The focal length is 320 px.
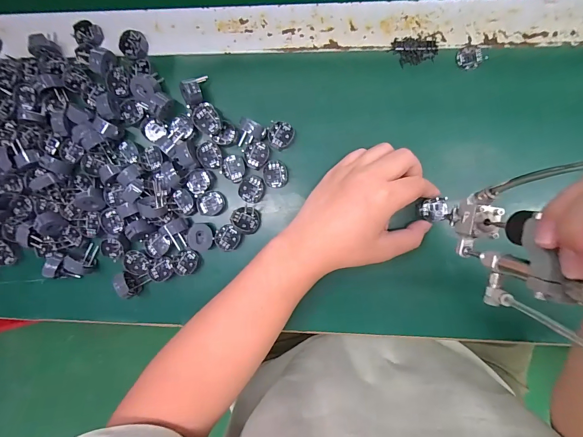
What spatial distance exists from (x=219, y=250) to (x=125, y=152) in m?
0.148

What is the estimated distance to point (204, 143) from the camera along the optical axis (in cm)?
33.3

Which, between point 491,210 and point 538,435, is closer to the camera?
point 491,210

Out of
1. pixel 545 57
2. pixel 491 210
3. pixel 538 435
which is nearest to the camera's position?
pixel 491 210

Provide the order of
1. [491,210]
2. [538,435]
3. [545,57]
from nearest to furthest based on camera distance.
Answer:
[491,210] < [538,435] < [545,57]

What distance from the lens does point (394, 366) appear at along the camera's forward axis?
37.2 centimetres

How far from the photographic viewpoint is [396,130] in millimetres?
335

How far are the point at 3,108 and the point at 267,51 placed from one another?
0.969ft

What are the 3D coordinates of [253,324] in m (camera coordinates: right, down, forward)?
(-0.035, 0.096, 0.290)

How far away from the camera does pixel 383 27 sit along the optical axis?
32.6 cm

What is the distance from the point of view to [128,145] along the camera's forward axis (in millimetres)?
346

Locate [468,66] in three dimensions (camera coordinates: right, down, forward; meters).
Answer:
(0.178, -0.153, 0.320)

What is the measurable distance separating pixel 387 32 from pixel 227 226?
260 millimetres

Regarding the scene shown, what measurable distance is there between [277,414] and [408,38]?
0.389 meters

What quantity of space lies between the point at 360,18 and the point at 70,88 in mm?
315

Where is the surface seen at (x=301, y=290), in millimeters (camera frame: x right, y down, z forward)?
(9, 67, 295)

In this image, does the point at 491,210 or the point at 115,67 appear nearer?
the point at 491,210

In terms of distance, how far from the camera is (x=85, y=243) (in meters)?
0.353

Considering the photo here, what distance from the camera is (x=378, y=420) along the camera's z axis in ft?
0.950

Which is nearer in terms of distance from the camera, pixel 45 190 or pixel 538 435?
pixel 538 435

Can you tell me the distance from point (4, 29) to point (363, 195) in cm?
43.7

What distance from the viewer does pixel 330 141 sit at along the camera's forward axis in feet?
1.111

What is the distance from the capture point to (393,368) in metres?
0.367
